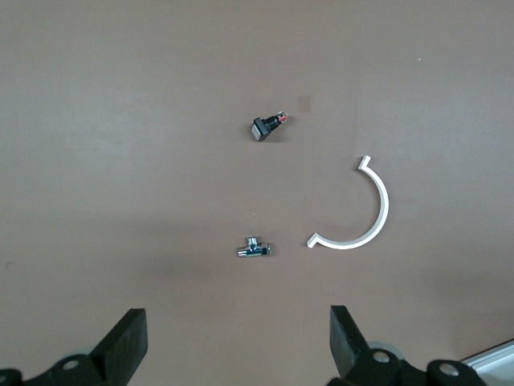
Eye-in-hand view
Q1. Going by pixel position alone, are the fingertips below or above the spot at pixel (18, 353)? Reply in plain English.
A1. In the frame, the fingertips are above the spot at pixel (18, 353).

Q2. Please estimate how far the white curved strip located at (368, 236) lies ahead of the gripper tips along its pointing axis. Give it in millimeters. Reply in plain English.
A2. It's 392 millimeters.

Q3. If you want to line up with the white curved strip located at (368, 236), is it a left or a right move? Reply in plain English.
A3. Right, as far as I can tell.

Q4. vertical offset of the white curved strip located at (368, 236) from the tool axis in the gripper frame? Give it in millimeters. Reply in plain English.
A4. Move 45 millimeters down.

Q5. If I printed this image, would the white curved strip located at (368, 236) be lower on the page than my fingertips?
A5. No.

